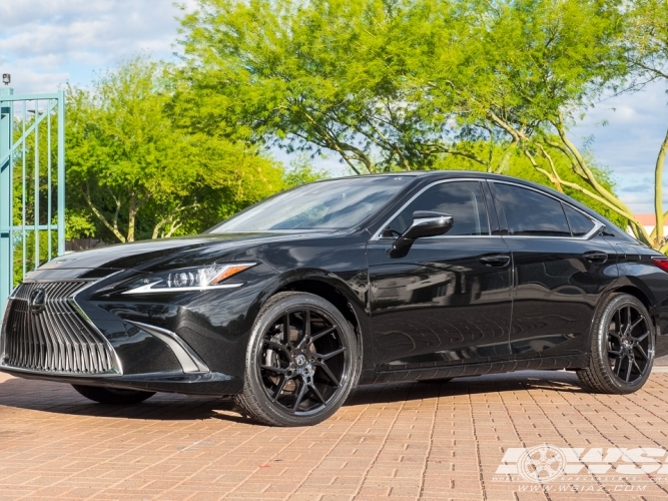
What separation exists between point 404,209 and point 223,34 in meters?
28.7

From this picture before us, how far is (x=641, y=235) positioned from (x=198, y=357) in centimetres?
3055

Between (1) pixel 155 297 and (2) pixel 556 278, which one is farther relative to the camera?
(2) pixel 556 278

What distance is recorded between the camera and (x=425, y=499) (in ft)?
14.7

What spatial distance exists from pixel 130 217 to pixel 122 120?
5569 mm

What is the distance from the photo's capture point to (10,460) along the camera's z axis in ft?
17.6

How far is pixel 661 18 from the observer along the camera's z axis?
29.1 metres

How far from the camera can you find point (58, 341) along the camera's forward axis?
6.35m

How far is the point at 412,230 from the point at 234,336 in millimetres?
1394

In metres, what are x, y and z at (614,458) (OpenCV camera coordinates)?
(1.41, 1.04, 5.44)

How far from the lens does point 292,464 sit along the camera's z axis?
5241 mm

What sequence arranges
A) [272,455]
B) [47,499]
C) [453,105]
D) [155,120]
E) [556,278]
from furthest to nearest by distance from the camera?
[155,120], [453,105], [556,278], [272,455], [47,499]

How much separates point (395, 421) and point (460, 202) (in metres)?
1.68

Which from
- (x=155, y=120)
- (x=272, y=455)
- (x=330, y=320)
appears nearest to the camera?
(x=272, y=455)

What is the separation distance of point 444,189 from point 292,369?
1912 mm

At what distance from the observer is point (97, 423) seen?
6700mm

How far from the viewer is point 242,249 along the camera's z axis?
627 centimetres

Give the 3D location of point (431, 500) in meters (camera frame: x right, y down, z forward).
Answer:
(0.40, 1.03, 4.46)

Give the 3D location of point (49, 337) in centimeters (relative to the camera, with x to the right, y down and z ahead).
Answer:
(-169, 51, 641)

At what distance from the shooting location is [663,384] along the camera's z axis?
919cm

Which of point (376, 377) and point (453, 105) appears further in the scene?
point (453, 105)

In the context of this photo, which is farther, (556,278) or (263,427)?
(556,278)

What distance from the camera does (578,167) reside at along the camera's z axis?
35251 mm
